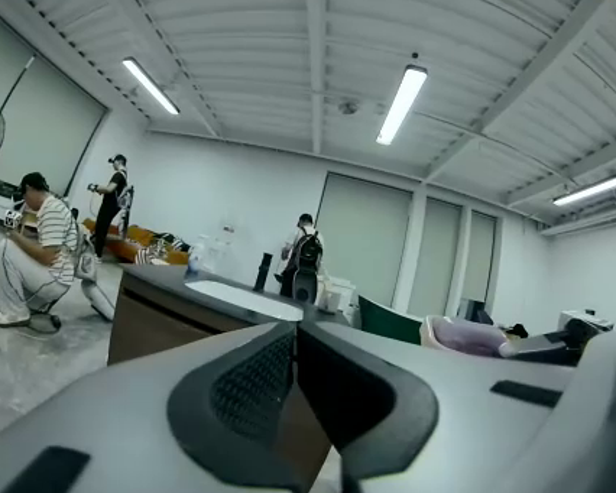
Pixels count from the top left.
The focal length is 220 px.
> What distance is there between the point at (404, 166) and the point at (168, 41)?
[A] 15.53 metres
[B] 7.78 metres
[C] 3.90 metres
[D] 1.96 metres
C
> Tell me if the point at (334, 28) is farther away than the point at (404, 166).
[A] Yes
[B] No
B
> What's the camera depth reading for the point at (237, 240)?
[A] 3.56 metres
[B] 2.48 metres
A
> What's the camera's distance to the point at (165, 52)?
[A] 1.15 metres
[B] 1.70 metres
B
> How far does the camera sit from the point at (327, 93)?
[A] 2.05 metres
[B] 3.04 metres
A
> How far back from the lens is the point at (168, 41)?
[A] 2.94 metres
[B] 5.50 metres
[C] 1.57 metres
C
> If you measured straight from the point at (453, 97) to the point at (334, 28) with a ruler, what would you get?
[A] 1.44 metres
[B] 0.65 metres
A
